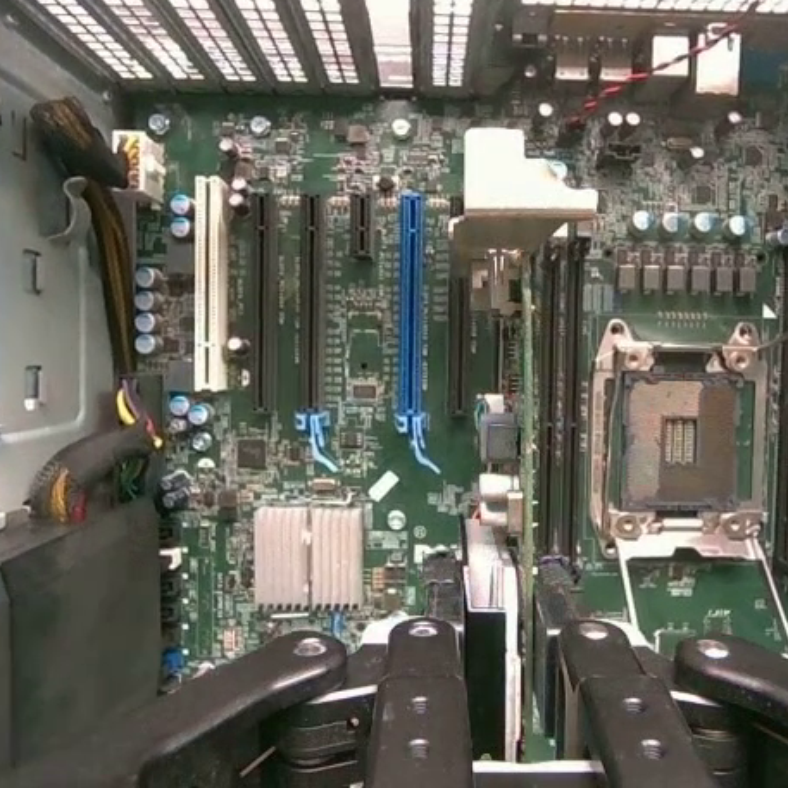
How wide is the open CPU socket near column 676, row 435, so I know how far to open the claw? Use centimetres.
7.7 centimetres.

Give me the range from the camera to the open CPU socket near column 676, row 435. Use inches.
11.4 inches.

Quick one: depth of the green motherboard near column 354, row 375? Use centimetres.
28.6 centimetres.

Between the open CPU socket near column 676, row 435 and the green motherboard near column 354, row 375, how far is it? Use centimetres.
14.0 centimetres.

